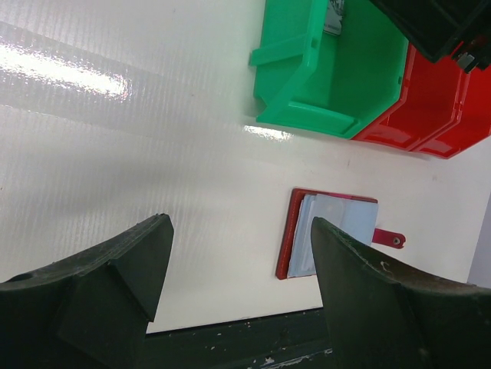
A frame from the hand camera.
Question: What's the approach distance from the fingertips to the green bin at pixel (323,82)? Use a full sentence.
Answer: The along-axis distance from the fingertips to the green bin at pixel (323,82) works out to 20.9 cm.

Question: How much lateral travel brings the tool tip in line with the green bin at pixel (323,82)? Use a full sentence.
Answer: Seen from the wrist camera, the green bin at pixel (323,82) is offset from the fingertips by 8.2 cm right.

